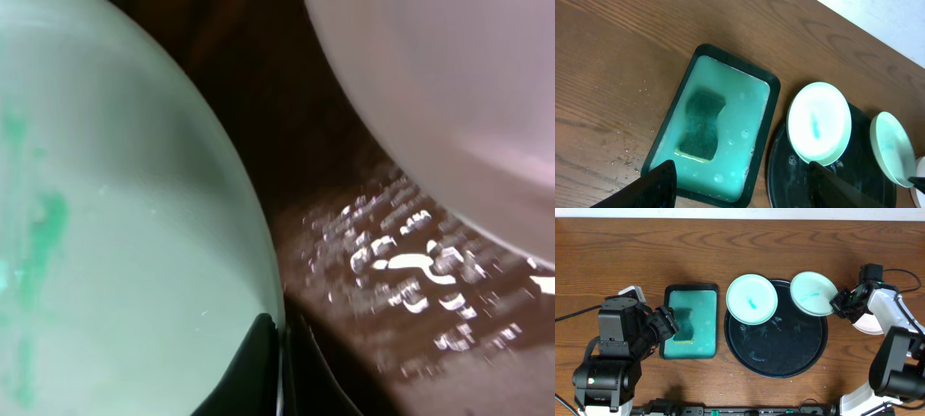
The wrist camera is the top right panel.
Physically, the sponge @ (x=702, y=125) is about 12.8cm in length.
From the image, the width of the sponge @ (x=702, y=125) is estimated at 5.9cm.
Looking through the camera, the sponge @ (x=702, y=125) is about 35.4cm away.
